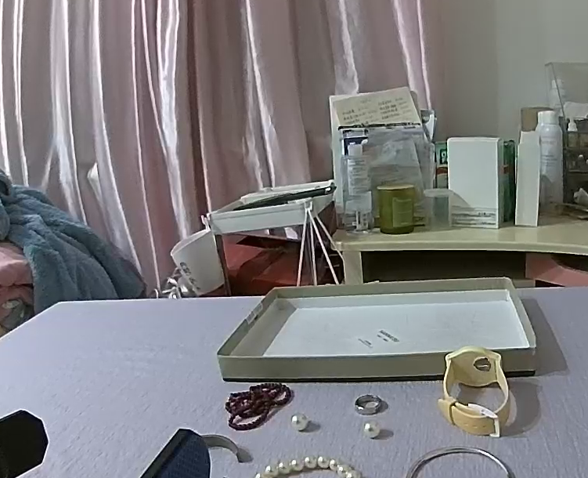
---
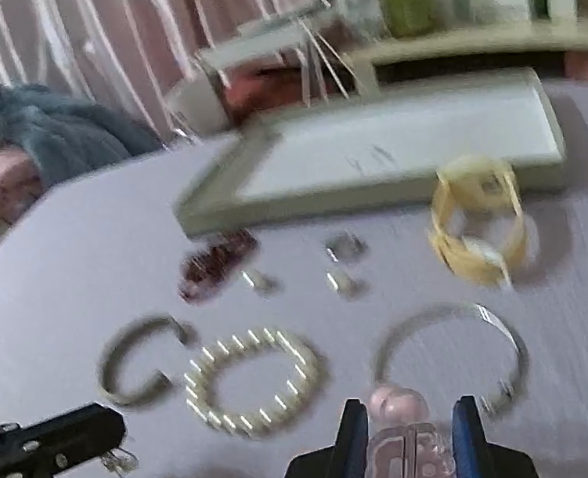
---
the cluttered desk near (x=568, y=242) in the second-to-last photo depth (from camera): 79 cm
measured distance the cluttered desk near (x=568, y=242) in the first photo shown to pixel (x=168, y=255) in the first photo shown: 107 cm
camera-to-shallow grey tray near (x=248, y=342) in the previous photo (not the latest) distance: 51 cm
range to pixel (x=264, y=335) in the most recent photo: 26 cm
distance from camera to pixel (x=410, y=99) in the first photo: 107 cm
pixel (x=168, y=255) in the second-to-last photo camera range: 140 cm
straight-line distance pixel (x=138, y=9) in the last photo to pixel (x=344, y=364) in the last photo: 122 cm
